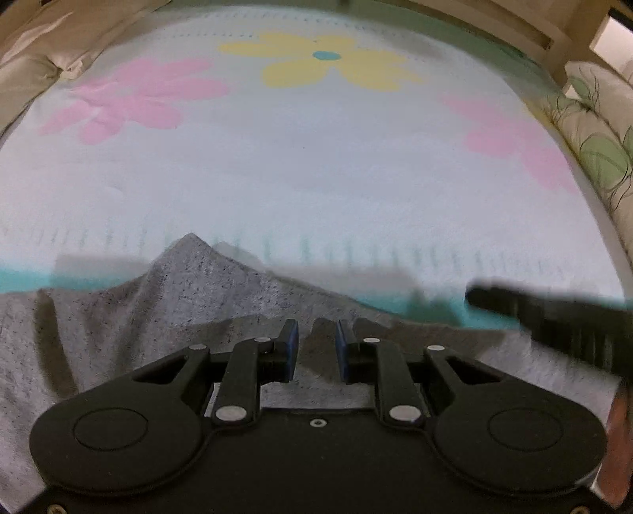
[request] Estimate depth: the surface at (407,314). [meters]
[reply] 0.219 m
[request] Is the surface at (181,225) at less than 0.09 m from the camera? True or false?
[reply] false
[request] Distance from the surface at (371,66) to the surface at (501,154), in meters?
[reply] 0.265 m
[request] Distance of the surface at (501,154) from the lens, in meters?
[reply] 0.366 m
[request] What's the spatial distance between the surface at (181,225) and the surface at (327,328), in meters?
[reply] 0.149 m
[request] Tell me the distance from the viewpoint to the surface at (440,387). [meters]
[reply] 0.075 m
